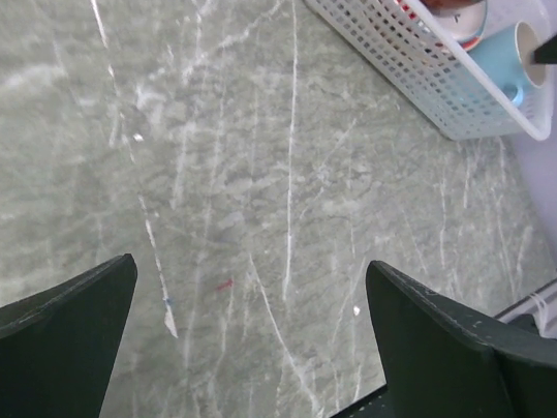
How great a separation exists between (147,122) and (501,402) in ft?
0.986

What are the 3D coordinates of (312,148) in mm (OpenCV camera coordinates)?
(33, -60, 403)

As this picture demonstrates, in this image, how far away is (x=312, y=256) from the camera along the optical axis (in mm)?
367

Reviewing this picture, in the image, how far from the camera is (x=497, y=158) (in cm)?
61.1

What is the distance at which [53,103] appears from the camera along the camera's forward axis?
0.277 meters

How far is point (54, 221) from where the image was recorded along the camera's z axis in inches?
10.10

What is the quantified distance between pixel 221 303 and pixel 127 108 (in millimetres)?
166

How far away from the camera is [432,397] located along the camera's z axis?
0.296 ft

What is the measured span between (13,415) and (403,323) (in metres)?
0.093

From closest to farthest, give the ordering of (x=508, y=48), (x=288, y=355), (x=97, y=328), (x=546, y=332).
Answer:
(x=97, y=328), (x=288, y=355), (x=508, y=48), (x=546, y=332)

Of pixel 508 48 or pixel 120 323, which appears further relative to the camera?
pixel 508 48

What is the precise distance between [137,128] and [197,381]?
0.628ft

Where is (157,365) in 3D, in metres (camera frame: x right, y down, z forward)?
(-0.082, 0.106, 0.268)

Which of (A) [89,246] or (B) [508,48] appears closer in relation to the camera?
(A) [89,246]

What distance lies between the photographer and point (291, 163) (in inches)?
15.08

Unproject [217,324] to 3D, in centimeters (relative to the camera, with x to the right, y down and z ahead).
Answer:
(-4.6, 8.6, 30.0)

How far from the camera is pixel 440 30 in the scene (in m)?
0.390

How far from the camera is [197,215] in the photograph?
12.39 inches

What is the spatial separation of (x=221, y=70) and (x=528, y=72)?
357 millimetres

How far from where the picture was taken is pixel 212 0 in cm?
38.4

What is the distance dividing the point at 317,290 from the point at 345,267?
0.042 metres

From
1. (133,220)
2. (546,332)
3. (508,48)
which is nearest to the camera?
(133,220)

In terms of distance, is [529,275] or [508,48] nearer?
[508,48]
